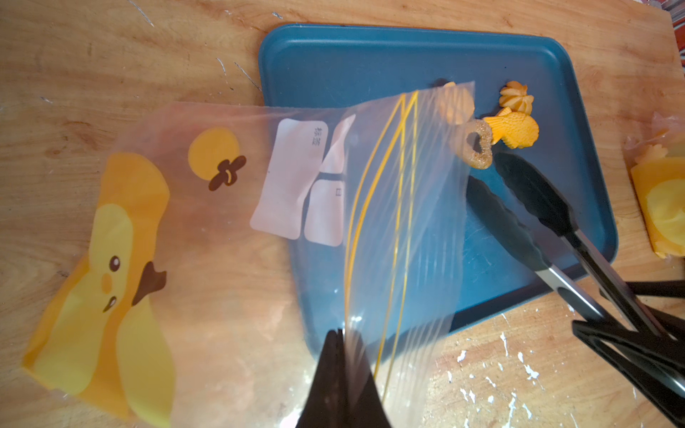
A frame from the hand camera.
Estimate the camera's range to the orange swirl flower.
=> 26.5 centimetres.
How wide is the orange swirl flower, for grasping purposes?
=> 3.8 centimetres.
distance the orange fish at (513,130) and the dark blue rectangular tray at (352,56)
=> 18.2 centimetres.
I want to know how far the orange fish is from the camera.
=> 25.3 centimetres.
